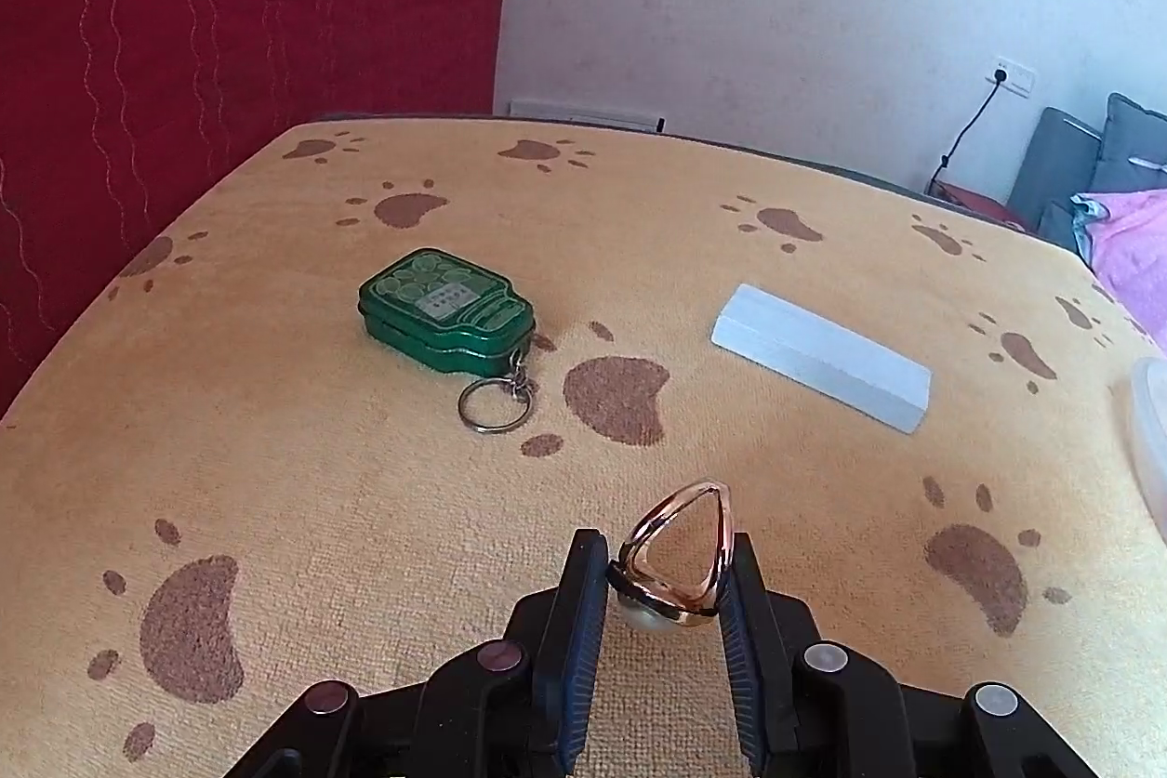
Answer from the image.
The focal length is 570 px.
Q1. Can you estimate how long the white block is? In cm, please. Leave out the unit.
A1. 8.9

Q2. Please report the distance between the lens and the white block. In cm, please. Leave out the unit.
A2. 22.1

